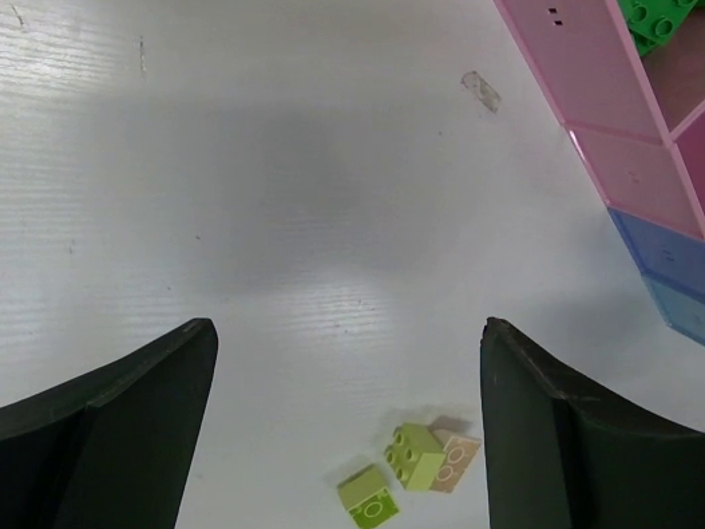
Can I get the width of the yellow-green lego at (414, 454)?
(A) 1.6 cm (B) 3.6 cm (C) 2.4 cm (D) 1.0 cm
(B) 3.6 cm
